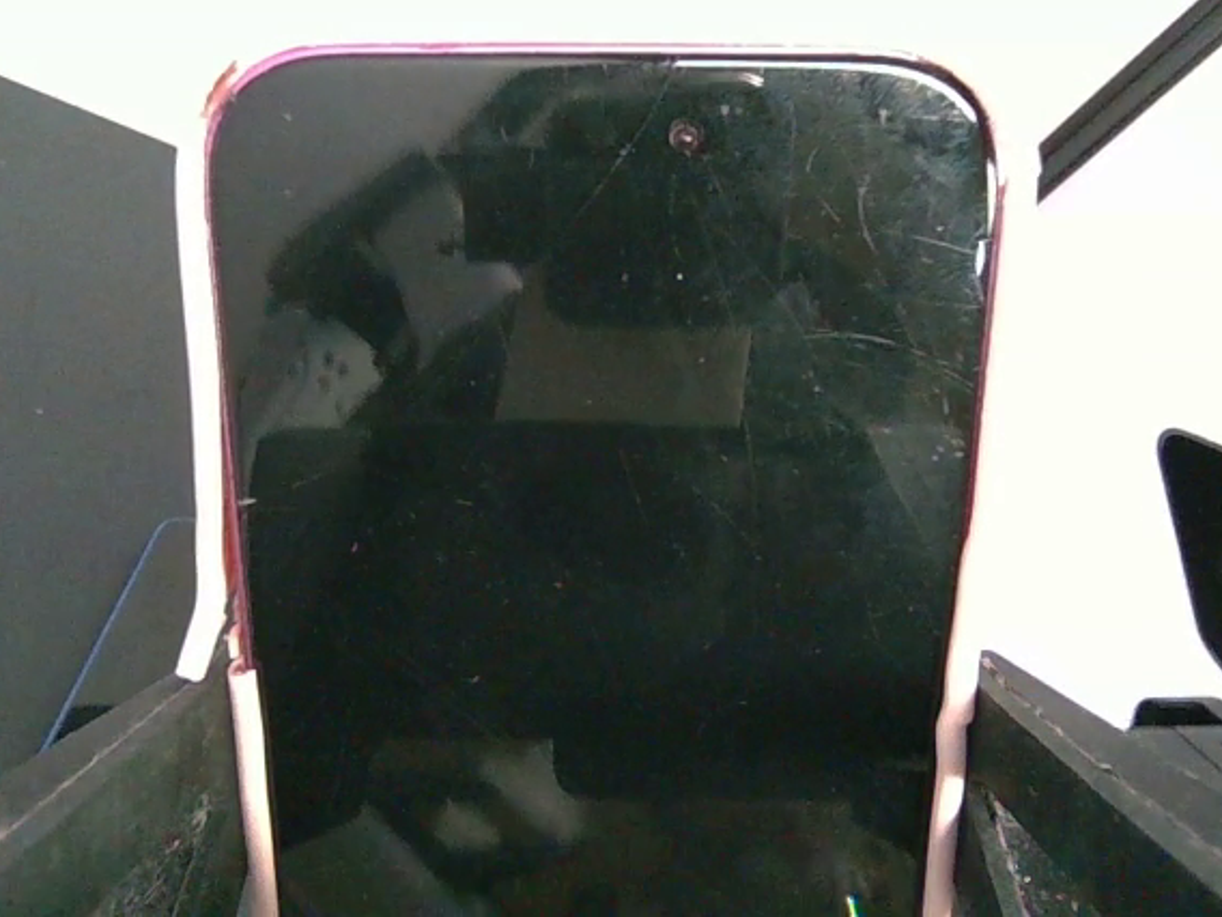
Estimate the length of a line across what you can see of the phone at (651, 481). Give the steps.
Actual size: about 7.7 cm
Edges: (196, 481), (969, 481)
Size in pixels = 969 - 196 = 773 px
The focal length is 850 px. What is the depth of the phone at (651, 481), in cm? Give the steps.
Depth = focal length * actual size / size in pixels = 850 * 7.7 / 773 = 8.5 cm
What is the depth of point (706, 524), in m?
0.08
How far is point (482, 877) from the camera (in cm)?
9.1
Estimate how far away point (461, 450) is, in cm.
8.3
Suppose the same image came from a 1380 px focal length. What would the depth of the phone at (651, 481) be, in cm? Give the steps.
Depth = focal length * actual size / size in pixels = 1380 * 7.7 / 773 = 13.7 cm
